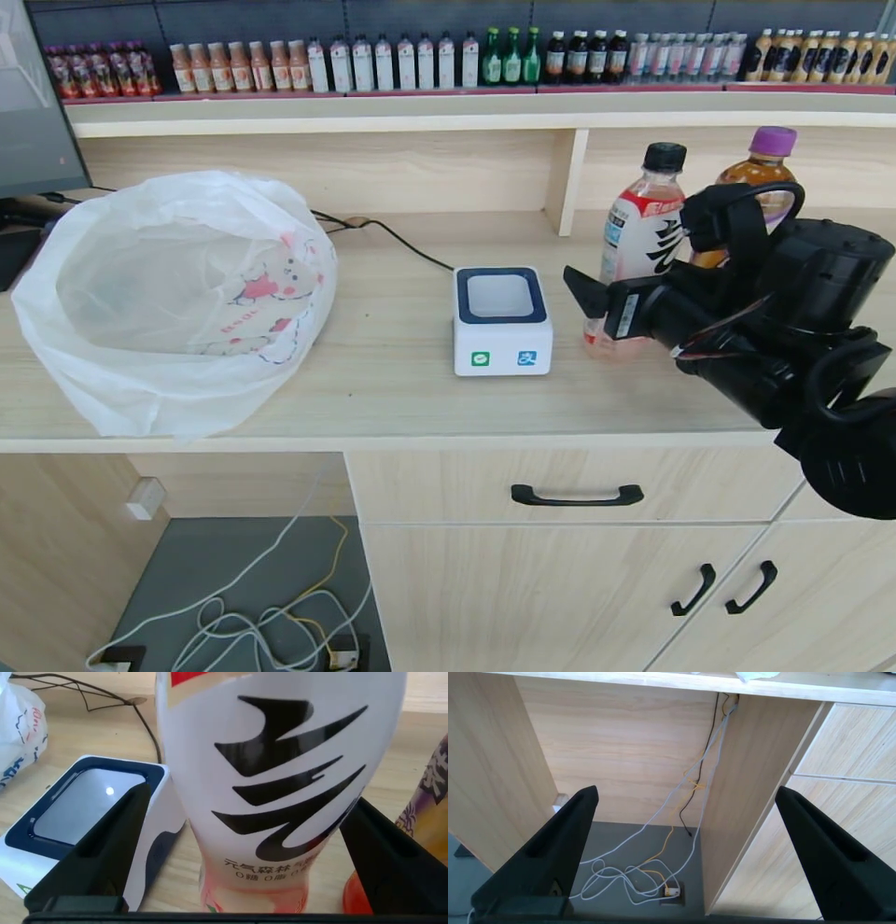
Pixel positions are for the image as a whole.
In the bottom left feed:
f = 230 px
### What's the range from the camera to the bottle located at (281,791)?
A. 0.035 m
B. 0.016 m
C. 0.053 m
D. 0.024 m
C

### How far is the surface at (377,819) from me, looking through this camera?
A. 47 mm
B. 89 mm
B

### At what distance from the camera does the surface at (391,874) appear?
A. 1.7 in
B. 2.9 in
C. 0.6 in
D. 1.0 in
B

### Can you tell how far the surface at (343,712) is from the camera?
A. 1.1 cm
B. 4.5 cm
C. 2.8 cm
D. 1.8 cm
B

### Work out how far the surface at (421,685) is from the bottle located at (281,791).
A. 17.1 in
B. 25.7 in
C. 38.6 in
A

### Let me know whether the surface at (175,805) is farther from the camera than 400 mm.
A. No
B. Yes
A

